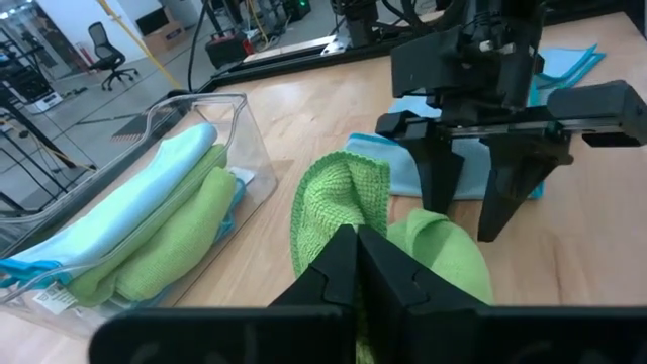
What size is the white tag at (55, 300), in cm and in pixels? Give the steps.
Real span ≈ 2.0 cm
Edges: (45, 290), (65, 310)
Span in pixels = √((65 − 45)² + (310 − 290)²) = 28 px
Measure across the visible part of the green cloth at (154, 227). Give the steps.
Real span ≈ 18.2 cm
Edges: (78, 302), (225, 159)
Span in pixels = √((225 − 78)² + (302 − 159)²) = 205 px
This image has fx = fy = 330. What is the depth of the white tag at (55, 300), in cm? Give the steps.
Distance = focal length × real span / span in pixels = 330 × 2.0 / 28 = 23.6 cm
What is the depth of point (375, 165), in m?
0.122
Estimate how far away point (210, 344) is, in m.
0.036
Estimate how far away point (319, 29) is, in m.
3.781
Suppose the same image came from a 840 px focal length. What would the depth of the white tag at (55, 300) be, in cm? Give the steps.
Distance = focal length × real span / span in pixels = 840 × 2.0 / 28 = 60.0 cm
